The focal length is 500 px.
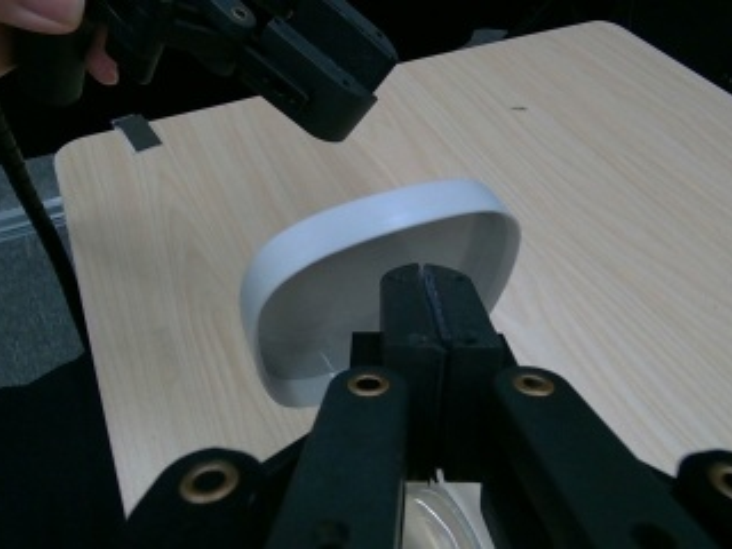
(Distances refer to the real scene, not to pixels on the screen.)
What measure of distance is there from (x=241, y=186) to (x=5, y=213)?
1.074 meters

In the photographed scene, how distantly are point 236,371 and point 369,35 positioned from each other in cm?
18.7

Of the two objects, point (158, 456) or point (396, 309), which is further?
point (158, 456)

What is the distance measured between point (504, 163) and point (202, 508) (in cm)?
38.5

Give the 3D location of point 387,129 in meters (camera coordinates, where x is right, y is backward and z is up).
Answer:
(0.019, -0.420, 0.123)

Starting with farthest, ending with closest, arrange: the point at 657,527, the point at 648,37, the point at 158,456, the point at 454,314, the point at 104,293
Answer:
the point at 648,37 → the point at 104,293 → the point at 158,456 → the point at 454,314 → the point at 657,527

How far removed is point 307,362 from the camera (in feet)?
0.486

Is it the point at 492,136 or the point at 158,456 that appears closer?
the point at 158,456

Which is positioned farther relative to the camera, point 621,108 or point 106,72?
point 621,108

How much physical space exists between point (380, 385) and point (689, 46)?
1629 millimetres

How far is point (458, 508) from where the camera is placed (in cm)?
23.7

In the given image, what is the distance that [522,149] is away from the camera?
1.347 ft

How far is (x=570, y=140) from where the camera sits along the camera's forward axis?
0.421 meters

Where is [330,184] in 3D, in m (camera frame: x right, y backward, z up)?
(-0.026, -0.375, 0.068)

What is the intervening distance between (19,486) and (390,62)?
30.9 cm

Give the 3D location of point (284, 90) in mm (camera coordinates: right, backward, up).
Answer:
(-26, -162, 60)

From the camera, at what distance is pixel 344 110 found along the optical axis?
0.164m

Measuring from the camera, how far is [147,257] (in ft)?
1.074

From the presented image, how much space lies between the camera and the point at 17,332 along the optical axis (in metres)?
0.980

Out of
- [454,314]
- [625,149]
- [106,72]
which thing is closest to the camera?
[454,314]

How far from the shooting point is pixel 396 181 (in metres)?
0.379

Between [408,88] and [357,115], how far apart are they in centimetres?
32.1

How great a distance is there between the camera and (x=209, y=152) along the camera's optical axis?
394 mm
